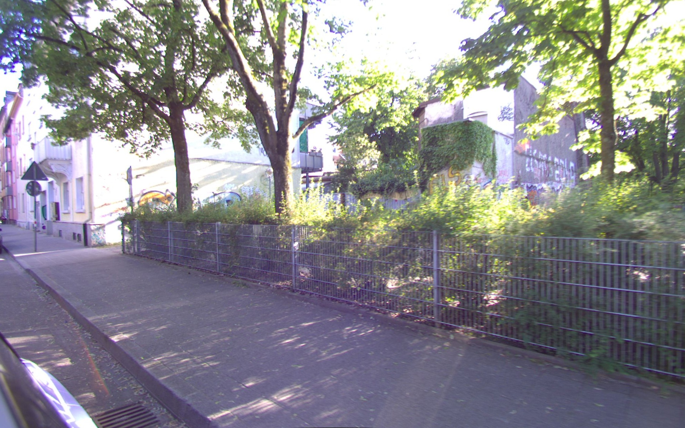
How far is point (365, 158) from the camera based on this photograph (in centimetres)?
2409

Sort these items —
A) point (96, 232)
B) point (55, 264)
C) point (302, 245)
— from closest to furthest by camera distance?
point (302, 245) < point (55, 264) < point (96, 232)

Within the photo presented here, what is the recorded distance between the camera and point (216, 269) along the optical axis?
26.2 ft

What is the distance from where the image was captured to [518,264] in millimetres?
3813

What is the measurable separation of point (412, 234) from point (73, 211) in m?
19.2

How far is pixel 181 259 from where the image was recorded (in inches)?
376

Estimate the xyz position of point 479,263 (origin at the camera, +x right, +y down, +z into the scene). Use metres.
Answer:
(1.62, 0.56, 4.05)

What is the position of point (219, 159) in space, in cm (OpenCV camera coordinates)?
(-622, -271, 1877)

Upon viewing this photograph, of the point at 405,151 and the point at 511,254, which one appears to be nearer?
the point at 511,254

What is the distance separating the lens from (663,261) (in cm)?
306

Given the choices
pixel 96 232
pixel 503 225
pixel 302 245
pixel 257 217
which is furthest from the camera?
pixel 96 232

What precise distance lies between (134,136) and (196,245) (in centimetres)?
748

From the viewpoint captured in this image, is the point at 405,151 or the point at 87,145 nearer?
the point at 87,145

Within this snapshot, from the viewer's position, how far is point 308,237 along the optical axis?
5.51 m

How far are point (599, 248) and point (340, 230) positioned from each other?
11.1ft

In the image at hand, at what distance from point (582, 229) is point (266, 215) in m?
5.57

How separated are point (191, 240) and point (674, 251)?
9264mm

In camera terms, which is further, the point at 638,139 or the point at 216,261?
the point at 638,139

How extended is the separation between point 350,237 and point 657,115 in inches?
363

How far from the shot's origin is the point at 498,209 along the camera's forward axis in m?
4.15

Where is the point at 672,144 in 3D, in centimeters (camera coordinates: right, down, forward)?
(3531, -693, 3745)

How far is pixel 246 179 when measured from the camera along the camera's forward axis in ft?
65.2

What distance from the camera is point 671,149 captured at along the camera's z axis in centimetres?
3523
